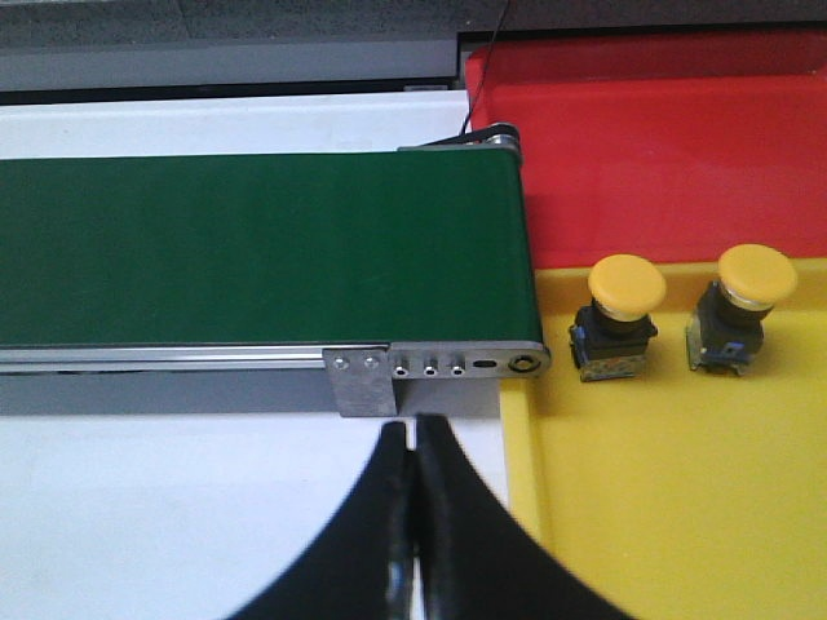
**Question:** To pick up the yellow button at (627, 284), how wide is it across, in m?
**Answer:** Just about 0.035 m.

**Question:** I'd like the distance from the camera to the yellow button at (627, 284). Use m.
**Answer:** Roughly 0.321 m from the viewpoint.

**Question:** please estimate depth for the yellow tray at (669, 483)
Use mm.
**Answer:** 334 mm or so.

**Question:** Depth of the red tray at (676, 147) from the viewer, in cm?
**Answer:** That's 50.3 cm.

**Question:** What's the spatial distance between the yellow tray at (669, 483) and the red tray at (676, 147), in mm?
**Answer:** That's roughly 282 mm.

